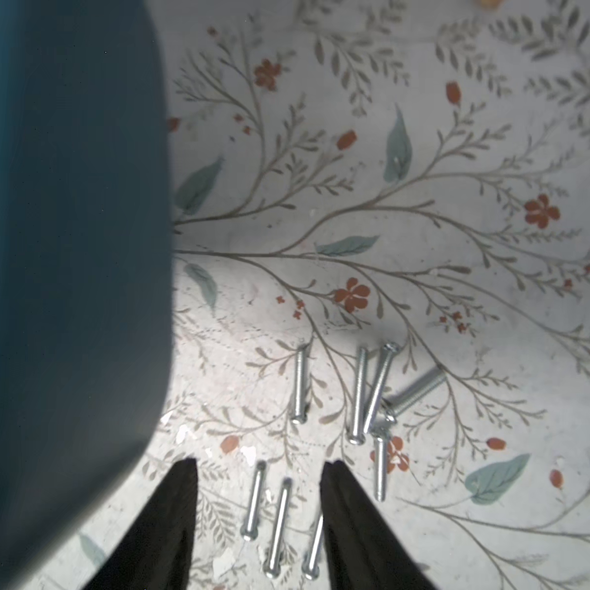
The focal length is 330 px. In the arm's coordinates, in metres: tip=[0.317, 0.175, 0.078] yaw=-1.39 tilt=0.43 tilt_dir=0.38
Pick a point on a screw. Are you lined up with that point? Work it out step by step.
Screw: at (249, 531)
Spot straight below the gripper: (279, 391)
Gap right in the picture: about -0.014 m
Gap up in the picture: about -0.068 m
Picture right, in the arm's axes = (cos(yaw), sin(yaw)) = (cos(-1.39), sin(-1.39)) = (0.180, -0.984)
Picture up, in the arm's axes = (-sin(yaw), cos(yaw)) = (0.984, 0.180)
Move = gap right * picture right + gap up * picture up = -0.014 * (0.180, -0.984) + (-0.068) * (0.984, 0.180) = (-0.069, 0.002) m
Target = tip + move = (0.317, 0.175) + (-0.069, 0.002) = (0.248, 0.177) m
Length of the move = sqrt((-0.069)^2 + 0.002^2) = 0.069 m
Lined up (within 0.02 m)? 0.069 >= 0.02, so no
